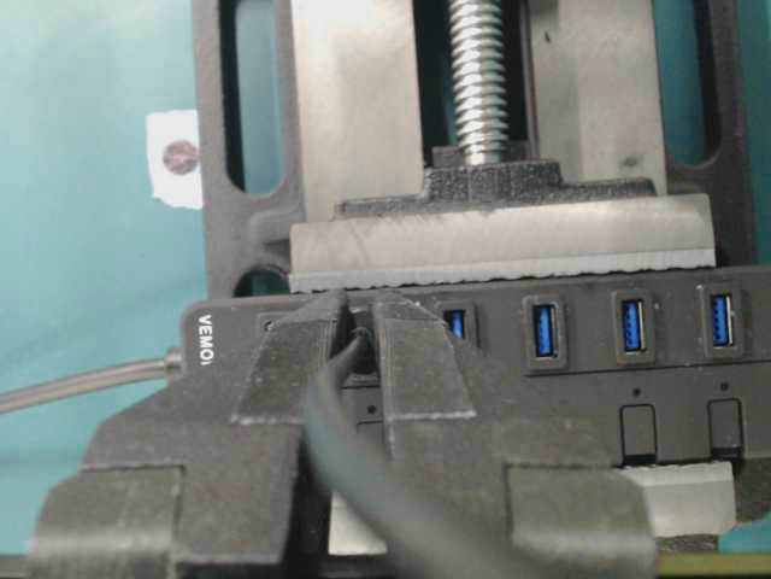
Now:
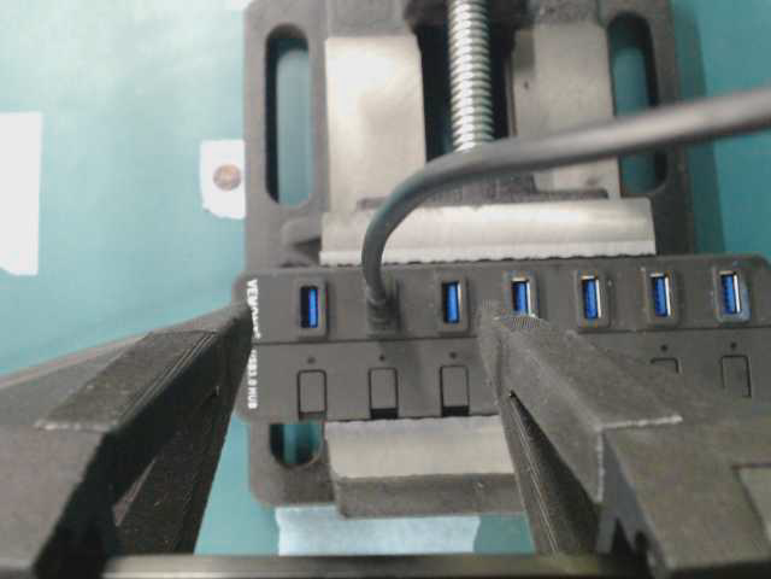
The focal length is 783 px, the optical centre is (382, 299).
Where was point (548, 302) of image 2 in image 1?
[579, 331]
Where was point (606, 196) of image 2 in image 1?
[652, 189]
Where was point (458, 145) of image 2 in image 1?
[462, 124]
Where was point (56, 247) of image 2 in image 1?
out of view
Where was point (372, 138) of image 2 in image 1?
[354, 112]
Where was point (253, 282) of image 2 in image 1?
[206, 318]
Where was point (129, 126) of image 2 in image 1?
[57, 96]
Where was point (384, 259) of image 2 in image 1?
[371, 283]
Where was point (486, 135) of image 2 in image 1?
[497, 111]
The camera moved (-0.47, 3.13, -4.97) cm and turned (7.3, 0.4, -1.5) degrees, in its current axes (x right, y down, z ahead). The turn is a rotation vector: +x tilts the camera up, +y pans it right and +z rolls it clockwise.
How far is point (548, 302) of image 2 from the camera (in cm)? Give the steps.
Match in image 1: (579, 331)
Lens distortion: small
Corrected for the turn = (579, 331) rotated by (-7.3, -0.4, 1.5) degrees = (574, 437)
Parallax in y = 437 - 302 = 135 px
Pixels from centre = 437 - 299 = 138 px
Depth = (focal length × move down - pixels from centre × move ahead) / parallax = (783 × 3.13 - 138 × (-4.97)) / 135 = (2450.79 - (-685.86)) / 135 = 3136.65 / 135 = 23.2 cm
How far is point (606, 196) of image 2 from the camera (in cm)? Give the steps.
Match in image 1: (652, 189)
Lens distortion: small
Corrected for the turn = (652, 189) rotated by (-7.3, -0.4, 1.5) degrees = (645, 297)
Parallax in y = 297 - 196 = 101 px
Pixels from centre = 297 - 299 = -2 px
Depth = (focal length × move down - pixels from centre × move ahead) / parallax = (783 × 3.13 - (-2) × (-4.97)) / 101 = (2450.79 - 9.94) / 101 = 2440.85 / 101 = 24.2 cm
